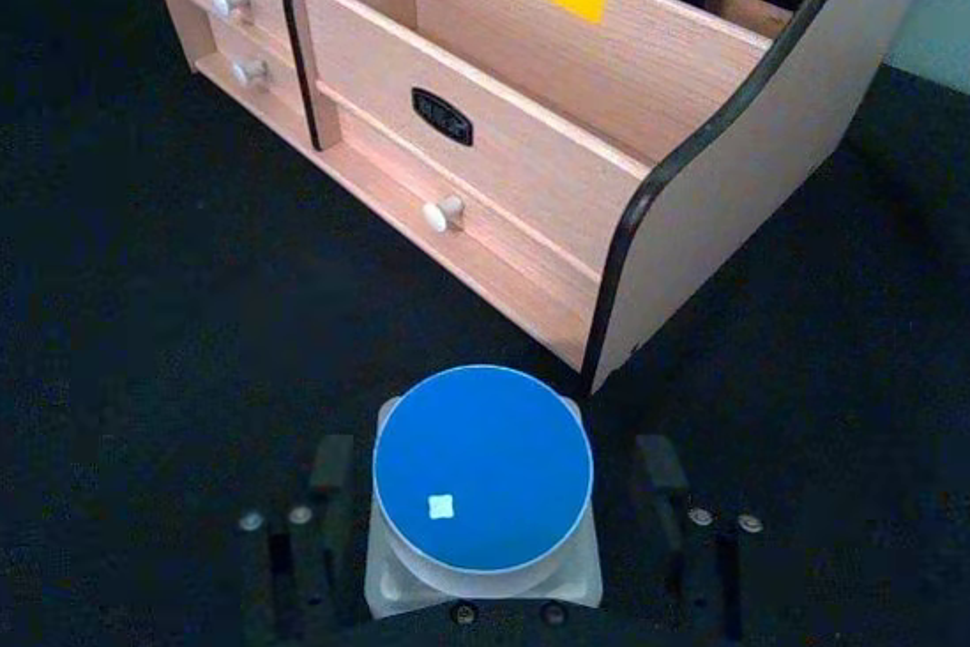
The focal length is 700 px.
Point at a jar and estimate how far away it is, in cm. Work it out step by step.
Pixel: (485, 471)
Edge pixels: (375, 482), (592, 482)
Span in pixels = 592 - 375 = 217 px
Actual span: about 5.1 cm
Distance = focal length * actual span / span in pixels = 700 * 5.1 / 217 = 16.5 cm
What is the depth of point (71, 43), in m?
0.398
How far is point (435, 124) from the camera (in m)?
0.243
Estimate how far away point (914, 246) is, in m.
0.285
